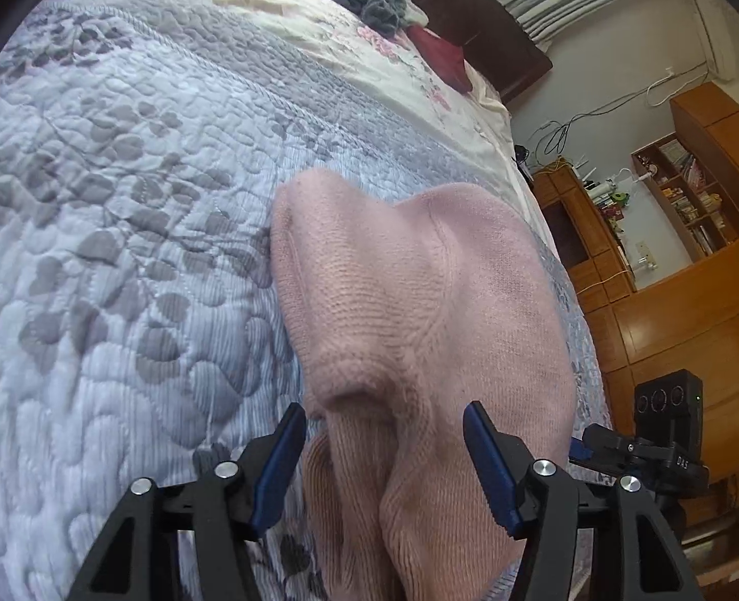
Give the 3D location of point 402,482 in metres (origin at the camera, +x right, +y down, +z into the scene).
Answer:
(0.012, 0.069, 0.104)

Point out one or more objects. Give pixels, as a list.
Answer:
- grey leaf-patterned quilt (103,244)

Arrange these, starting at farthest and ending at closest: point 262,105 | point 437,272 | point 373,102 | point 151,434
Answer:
point 373,102, point 262,105, point 437,272, point 151,434

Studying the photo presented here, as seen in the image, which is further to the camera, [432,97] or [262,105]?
[432,97]

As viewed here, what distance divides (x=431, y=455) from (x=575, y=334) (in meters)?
0.620

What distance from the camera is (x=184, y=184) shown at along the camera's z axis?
6.19 inches

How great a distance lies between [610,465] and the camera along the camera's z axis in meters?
0.208

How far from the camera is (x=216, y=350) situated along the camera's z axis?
12.8cm

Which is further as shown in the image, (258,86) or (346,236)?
(258,86)

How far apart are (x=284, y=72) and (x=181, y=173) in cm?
26.2

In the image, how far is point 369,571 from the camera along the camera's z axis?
94mm

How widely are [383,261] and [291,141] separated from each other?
0.196 metres

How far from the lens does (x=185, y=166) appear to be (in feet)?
0.539

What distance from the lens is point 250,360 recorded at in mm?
142

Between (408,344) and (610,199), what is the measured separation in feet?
8.881

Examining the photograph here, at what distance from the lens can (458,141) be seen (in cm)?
61.0

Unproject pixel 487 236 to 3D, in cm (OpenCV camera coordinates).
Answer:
(8.7, -4.9, 21.8)

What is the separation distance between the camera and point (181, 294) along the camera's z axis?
0.127 metres
